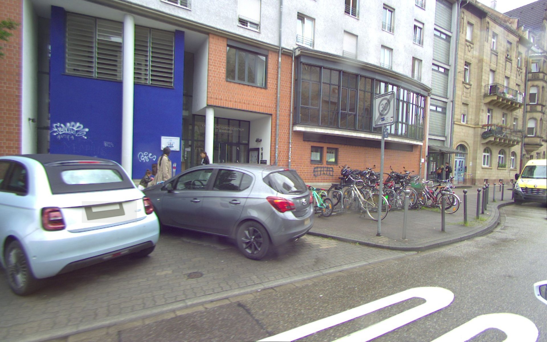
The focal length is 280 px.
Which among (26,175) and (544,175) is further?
(544,175)

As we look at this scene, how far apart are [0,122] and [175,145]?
594cm

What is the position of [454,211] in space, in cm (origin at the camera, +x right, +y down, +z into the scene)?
(606, 125, 951)

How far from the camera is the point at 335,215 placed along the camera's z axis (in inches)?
305

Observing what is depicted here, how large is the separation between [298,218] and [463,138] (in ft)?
91.5

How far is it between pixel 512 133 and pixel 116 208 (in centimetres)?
4065

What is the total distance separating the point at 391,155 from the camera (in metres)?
21.0

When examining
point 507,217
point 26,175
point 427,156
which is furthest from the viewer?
point 427,156

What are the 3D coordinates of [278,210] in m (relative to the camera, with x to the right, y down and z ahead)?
(0.05, 0.57, 4.43)

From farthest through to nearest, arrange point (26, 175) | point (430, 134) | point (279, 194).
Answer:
point (430, 134) → point (279, 194) → point (26, 175)

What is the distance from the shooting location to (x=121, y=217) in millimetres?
3739

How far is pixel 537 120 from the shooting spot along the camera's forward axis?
33451mm

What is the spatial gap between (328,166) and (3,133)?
49.8 ft

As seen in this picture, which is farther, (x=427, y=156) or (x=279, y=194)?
(x=427, y=156)

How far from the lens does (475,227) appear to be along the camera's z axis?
7.31 metres

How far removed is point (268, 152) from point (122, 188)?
11824 mm

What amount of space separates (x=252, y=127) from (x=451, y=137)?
18.9m

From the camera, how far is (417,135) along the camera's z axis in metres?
21.7

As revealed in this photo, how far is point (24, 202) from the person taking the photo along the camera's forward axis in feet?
10.4

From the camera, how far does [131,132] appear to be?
12500 millimetres

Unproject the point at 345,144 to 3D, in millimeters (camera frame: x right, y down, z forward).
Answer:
(4592, -1827, 18406)

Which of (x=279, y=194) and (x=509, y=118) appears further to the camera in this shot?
(x=509, y=118)

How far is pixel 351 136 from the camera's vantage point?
1870 centimetres
